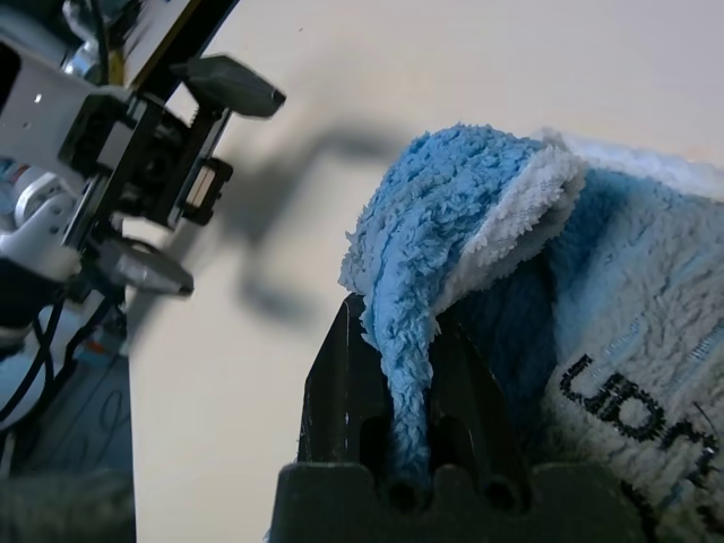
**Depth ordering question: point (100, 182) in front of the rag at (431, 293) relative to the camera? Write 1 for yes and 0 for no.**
0

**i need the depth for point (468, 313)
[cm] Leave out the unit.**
11.5

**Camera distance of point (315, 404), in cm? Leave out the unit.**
8.6

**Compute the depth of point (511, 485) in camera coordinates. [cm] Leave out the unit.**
6.7

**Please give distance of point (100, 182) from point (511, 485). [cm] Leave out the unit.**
20.5

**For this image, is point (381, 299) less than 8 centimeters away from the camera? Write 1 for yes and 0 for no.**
0

